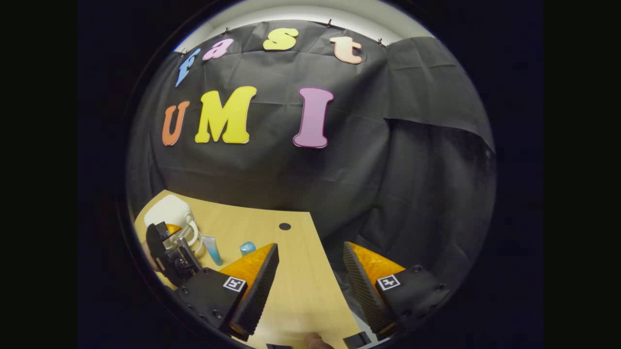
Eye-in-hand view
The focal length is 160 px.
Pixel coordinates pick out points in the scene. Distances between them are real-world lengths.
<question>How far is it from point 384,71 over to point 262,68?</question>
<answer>77.2 cm</answer>
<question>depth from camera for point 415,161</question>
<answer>69.8 cm</answer>
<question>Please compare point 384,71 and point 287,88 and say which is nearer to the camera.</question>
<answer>Point 287,88</answer>
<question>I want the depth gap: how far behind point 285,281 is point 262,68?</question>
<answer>18.4 cm</answer>
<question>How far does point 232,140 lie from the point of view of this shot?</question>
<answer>61.5 cm</answer>
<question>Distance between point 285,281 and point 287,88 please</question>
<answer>86.8 cm</answer>
